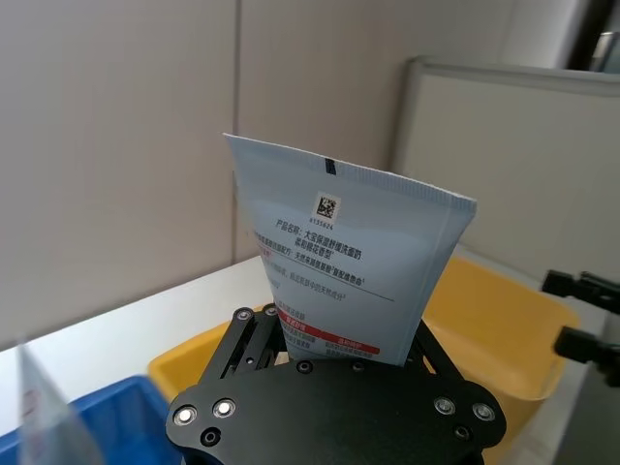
<question>Check which of the point at (323, 451) and the point at (453, 148) is farther from the camera.</question>
<answer>That's the point at (453, 148).</answer>
<question>what depth is the point at (412, 377) at
In mm, please.</question>
<answer>That's 118 millimetres.</answer>
<question>Which is farther away in this picture, the point at (170, 327) or the point at (313, 187)?</question>
<answer>I think the point at (170, 327).</answer>
<question>Of the point at (224, 102) and the point at (304, 334), which one is farther from the camera?</question>
<answer>Looks like the point at (224, 102).</answer>
